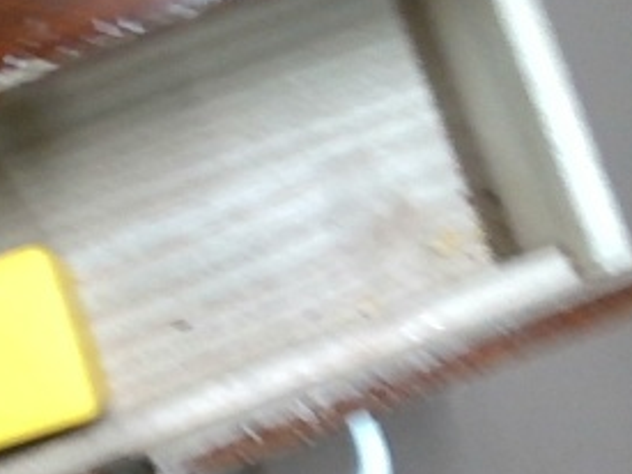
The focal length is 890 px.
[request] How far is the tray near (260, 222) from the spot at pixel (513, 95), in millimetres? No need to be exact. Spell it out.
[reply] eighty-four millimetres
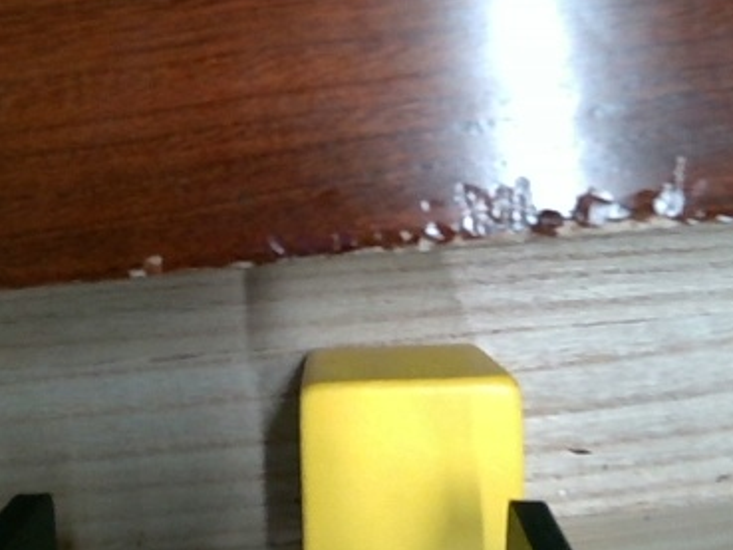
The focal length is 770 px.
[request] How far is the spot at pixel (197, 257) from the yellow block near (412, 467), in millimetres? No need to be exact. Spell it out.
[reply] seventy-two millimetres
